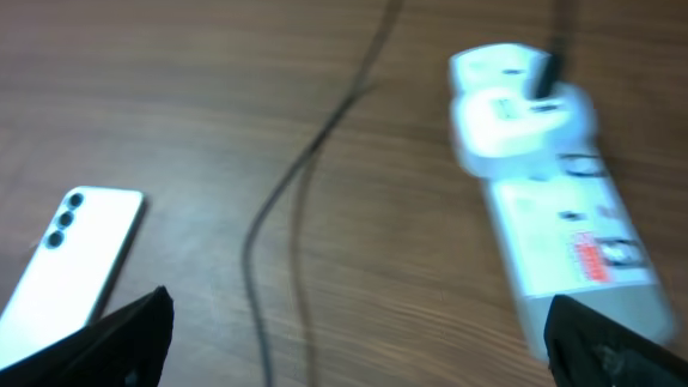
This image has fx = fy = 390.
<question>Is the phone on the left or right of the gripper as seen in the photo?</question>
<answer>left</answer>
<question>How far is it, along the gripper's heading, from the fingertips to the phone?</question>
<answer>12.9 cm</answer>
